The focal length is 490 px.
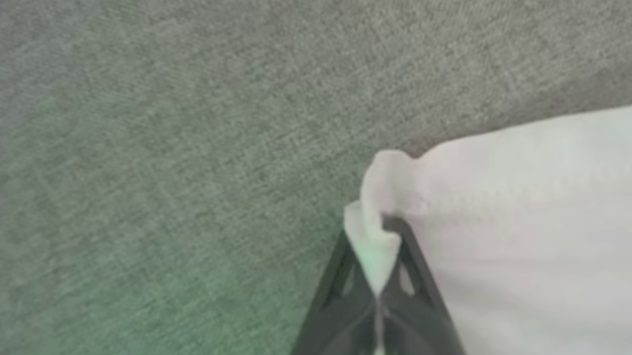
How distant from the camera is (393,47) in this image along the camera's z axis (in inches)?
4.42

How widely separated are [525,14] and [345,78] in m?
0.05

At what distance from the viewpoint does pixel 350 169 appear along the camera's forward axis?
0.11 m

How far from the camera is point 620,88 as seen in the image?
105 mm

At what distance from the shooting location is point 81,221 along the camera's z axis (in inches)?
4.88

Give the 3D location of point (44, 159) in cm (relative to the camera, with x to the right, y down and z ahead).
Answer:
(-6.5, -0.5, 12.5)

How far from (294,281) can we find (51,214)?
0.06 metres

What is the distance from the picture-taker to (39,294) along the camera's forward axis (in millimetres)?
126

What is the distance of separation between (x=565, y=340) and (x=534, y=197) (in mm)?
32

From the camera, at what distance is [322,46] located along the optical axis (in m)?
0.12

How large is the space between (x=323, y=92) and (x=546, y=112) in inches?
2.09

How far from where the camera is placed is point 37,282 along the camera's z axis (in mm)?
126

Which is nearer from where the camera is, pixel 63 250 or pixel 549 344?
pixel 549 344

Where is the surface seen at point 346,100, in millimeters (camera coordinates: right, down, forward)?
(7, -18, 114)

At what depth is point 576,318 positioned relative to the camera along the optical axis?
10.3cm

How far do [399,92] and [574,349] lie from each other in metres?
0.07

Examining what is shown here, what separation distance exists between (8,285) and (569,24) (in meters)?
0.15

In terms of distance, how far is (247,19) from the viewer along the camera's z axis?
0.384ft

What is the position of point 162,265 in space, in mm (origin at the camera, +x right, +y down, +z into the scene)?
(-36, 21, 121)
